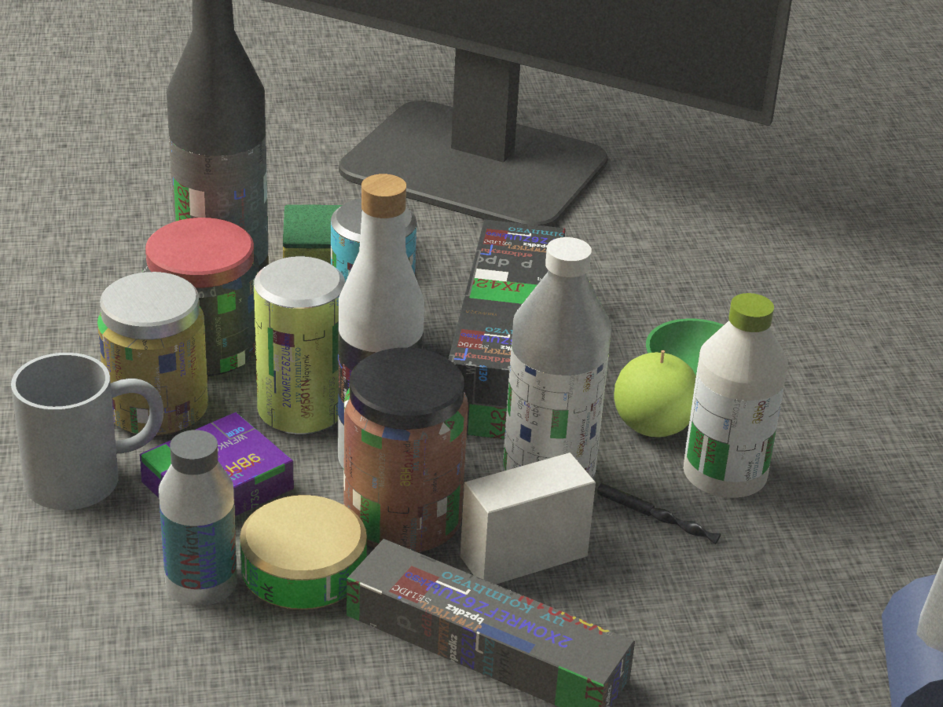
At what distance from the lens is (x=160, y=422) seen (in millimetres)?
1288

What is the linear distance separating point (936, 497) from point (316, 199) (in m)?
0.626

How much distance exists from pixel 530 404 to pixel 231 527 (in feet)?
0.735

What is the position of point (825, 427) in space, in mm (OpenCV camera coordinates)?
(274, 57, 1385)

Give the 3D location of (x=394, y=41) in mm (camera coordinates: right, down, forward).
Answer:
(-82, -333, 1912)

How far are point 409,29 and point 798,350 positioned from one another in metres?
0.472

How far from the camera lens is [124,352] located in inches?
50.76

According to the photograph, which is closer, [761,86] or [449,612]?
[449,612]

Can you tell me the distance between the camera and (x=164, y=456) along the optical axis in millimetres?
1275

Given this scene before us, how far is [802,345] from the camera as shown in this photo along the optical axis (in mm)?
1476

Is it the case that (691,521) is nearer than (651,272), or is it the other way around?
(691,521)

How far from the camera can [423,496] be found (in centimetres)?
120.8

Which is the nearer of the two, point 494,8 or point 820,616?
point 820,616

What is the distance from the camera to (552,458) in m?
1.229

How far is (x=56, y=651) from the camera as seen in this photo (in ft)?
3.776

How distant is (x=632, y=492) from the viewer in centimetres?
130.9

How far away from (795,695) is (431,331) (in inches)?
18.30
